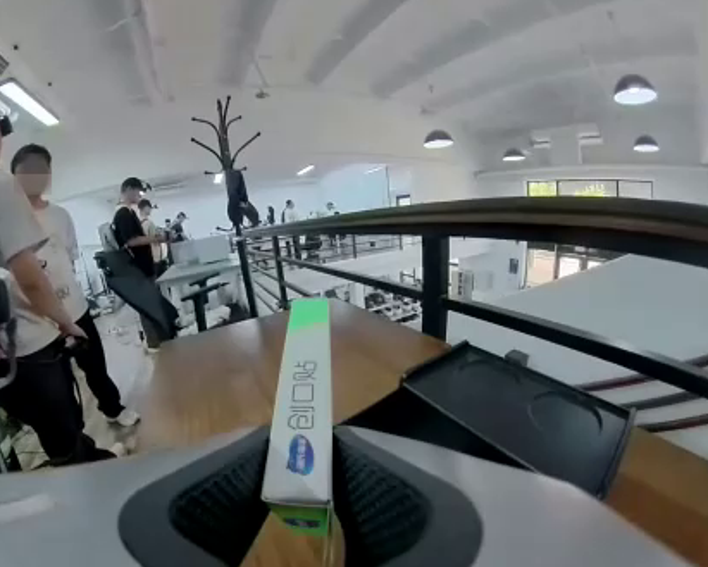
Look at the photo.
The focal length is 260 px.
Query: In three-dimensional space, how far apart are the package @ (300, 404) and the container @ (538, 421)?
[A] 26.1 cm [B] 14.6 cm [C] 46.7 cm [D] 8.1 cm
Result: [A]
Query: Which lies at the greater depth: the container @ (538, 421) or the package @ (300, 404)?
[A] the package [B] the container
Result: [B]
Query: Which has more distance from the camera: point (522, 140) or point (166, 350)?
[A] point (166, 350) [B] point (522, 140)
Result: [B]
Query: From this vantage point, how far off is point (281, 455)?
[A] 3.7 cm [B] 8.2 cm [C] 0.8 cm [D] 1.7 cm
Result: [B]
